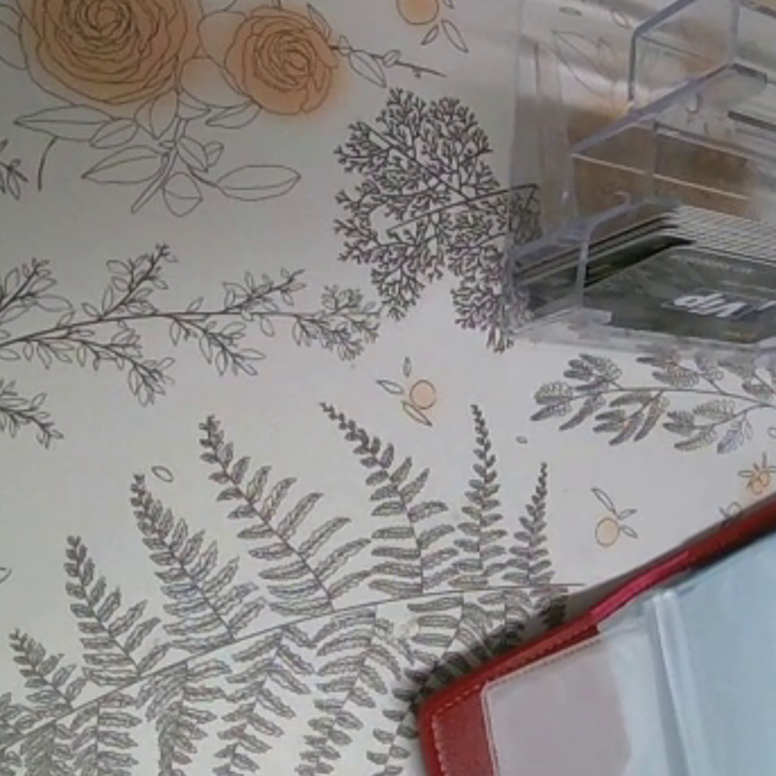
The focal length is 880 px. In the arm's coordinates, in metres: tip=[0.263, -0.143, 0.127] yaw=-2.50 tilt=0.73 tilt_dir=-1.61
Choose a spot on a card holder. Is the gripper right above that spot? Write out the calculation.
Card holder: pixel (652, 695)
Going straight down, the gripper lands at: (149, 479)
Gap right in the picture ~ 0.138 m
Gap up in the picture ~ -0.069 m
Picture right, in the arm's axes = (cos(yaw), sin(yaw)) = (cos(-2.50), sin(-2.50)) = (-0.801, -0.598)
Picture up, in the arm's axes = (-sin(yaw), cos(yaw)) = (0.598, -0.801)
Move = gap right * picture right + gap up * picture up = 0.138 * (-0.801, -0.598) + (-0.069) * (0.598, -0.801) = (-0.152, -0.027) m
New position = tip + move = (0.263, -0.143) + (-0.152, -0.027) = (0.111, -0.170) m
Length of the move = sqrt((-0.152)**2 + (-0.027)**2) = 0.154 m
Lined up (within 0.02 m)? 0.154 >= 0.02, so no
